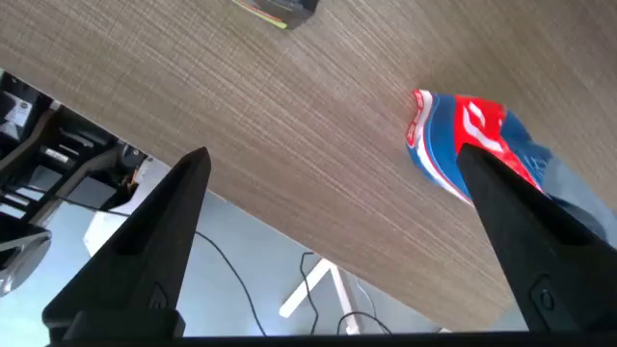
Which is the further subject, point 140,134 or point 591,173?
point 591,173

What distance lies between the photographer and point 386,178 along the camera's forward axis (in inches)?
10.86

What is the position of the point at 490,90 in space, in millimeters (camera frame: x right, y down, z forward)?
(150, -68, 258)

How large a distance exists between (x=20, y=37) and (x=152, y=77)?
3.11 inches

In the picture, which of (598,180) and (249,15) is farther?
(598,180)

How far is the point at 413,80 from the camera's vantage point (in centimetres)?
24.6

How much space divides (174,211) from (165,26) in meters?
0.169

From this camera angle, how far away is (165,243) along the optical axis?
0.275ft

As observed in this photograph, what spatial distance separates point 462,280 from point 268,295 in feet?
3.282

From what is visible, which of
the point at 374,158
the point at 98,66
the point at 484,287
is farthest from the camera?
the point at 484,287

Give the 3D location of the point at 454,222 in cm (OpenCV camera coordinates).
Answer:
(14.2, 4.8, 30.5)

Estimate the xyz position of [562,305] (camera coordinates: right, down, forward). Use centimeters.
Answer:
(6.0, 3.1, 7.3)

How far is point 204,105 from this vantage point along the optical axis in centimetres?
23.0

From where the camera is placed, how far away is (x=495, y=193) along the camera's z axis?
10.1 cm

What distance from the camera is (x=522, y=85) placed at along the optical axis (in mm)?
261

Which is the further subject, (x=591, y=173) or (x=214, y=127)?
(x=591, y=173)

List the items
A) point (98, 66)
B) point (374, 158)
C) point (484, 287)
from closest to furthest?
point (98, 66) → point (374, 158) → point (484, 287)

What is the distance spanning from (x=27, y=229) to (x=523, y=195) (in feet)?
2.402

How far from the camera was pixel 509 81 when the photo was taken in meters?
0.258

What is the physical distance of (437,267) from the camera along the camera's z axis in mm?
324

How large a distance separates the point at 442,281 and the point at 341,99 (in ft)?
0.745

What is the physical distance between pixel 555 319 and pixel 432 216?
230 mm

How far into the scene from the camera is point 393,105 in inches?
9.90
